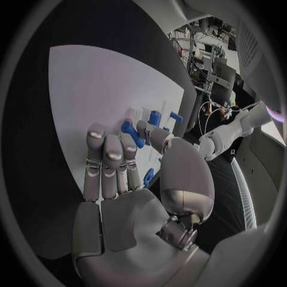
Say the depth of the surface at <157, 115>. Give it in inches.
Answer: approx. 6.0in
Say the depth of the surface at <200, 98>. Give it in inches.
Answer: approx. 40.9in
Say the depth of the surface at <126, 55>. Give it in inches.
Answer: approx. 3.5in
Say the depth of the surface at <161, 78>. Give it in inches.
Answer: approx. 6.3in
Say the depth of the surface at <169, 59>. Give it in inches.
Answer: approx. 6.0in
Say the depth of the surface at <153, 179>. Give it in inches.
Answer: approx. 19.5in
